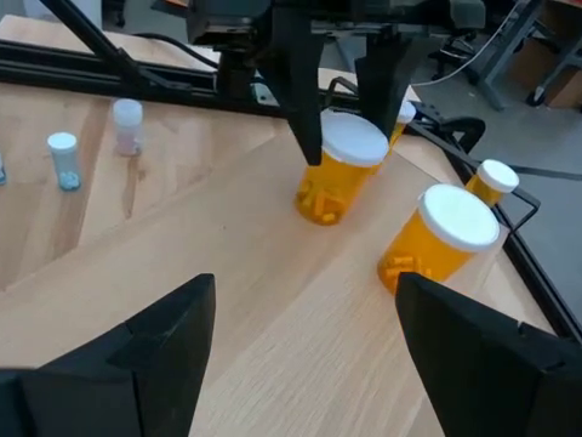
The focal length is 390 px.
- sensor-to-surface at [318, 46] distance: 21 cm.
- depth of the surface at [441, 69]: 308 cm.
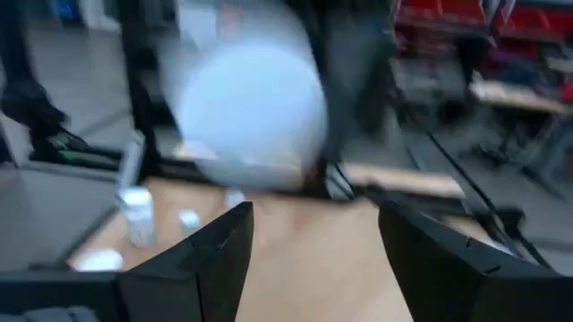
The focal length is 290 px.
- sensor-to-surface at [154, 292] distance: 4 cm.
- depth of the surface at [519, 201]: 233 cm.
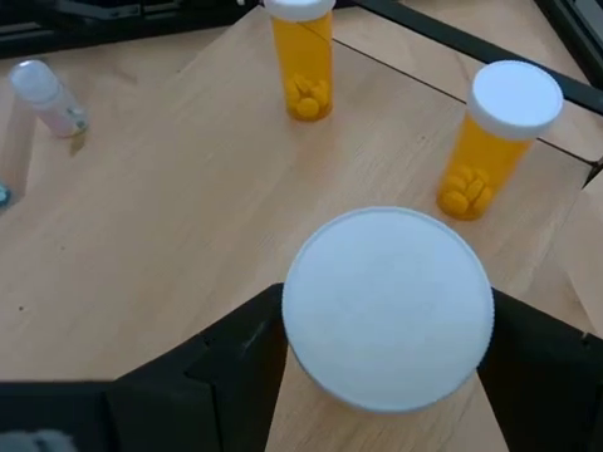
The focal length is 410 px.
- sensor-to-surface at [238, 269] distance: 16 cm.
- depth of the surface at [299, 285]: 8 cm.
